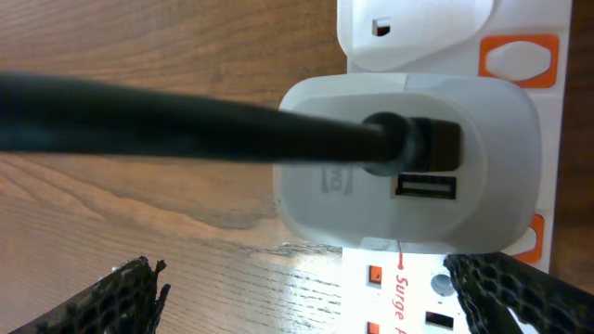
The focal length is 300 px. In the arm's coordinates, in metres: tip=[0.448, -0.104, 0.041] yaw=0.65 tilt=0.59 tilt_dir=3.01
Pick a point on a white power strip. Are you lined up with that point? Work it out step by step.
White power strip: at (494, 38)
Where the gripper would land: (342, 236)
Gap right in the picture ~ 0.056 m
Gap up in the picture ~ 0.073 m
Picture right, in the arm's axes = (cos(yaw), sin(yaw)) = (cos(0.65), sin(0.65)) = (0.796, 0.605)
Picture up, in the arm's axes = (-sin(yaw), cos(yaw)) = (-0.605, 0.796)
Move = gap right * picture right + gap up * picture up = 0.056 * (0.796, 0.605) + 0.073 * (-0.605, 0.796) = (0.000, 0.092) m
Goal = tip + move = (0.448, -0.104) + (0.000, 0.092) = (0.448, -0.012) m
Length of the move = sqrt(0.000**2 + 0.092**2) = 0.092 m
Lined up (within 0.02 m)? 0.092 >= 0.02, so no
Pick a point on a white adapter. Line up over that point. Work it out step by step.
White adapter: at (458, 211)
Where the gripper would land: (342, 236)
Gap right in the picture ~ 0.046 m
Gap up in the picture ~ 0.026 m
Picture right, in the arm's axes = (cos(yaw), sin(yaw)) = (cos(0.65), sin(0.65)) = (0.796, 0.605)
Picture up, in the arm's axes = (-sin(yaw), cos(yaw)) = (-0.605, 0.796)
Move = gap right * picture right + gap up * picture up = 0.046 * (0.796, 0.605) + 0.026 * (-0.605, 0.796) = (0.021, 0.049) m
Goal = tip + move = (0.448, -0.104) + (0.021, 0.049) = (0.469, -0.055) m
Length of the move = sqrt(0.021**2 + 0.049**2) = 0.053 m
Lined up already (within 0.02 m)? 0.053 >= 0.02, so no
